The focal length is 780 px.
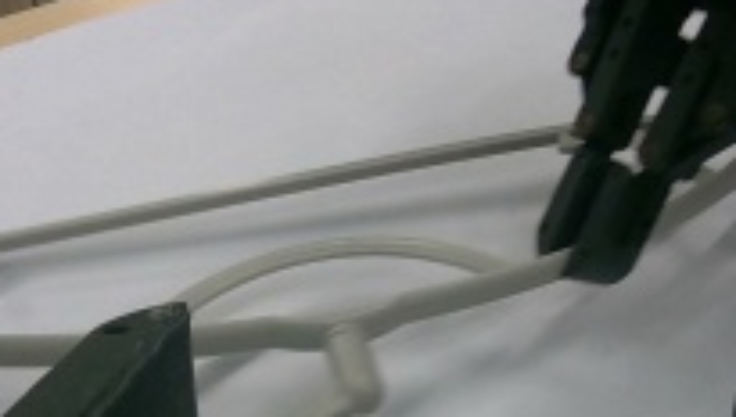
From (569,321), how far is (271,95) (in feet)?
0.690

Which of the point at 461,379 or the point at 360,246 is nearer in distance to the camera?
the point at 461,379

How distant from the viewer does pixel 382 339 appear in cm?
27.1

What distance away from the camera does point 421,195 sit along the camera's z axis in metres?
0.343

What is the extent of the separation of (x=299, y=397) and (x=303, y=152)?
15.0cm

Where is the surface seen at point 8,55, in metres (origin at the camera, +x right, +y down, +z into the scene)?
(-0.200, -0.084, 0.458)

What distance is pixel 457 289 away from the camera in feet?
0.847

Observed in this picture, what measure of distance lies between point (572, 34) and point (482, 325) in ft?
0.855

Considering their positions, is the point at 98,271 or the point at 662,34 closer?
the point at 662,34

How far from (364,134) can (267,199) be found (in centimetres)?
6.9

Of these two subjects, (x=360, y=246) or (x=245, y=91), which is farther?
(x=245, y=91)

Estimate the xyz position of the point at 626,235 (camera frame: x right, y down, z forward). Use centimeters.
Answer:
(8.2, 0.9, 24.3)

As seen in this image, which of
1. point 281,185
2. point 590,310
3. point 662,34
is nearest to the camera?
point 662,34

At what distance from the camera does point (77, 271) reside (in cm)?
30.2

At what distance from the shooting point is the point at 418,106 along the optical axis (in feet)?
1.337

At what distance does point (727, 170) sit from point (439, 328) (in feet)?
0.490

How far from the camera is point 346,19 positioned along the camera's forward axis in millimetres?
493

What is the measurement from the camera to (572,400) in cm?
24.7

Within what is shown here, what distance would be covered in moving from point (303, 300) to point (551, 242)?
0.304 feet

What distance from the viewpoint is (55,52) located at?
0.460 meters

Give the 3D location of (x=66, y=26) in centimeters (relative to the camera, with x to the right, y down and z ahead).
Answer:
(-17.9, -10.7, 48.7)

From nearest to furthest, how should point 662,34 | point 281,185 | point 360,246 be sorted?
1. point 662,34
2. point 360,246
3. point 281,185

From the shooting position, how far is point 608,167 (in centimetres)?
25.4
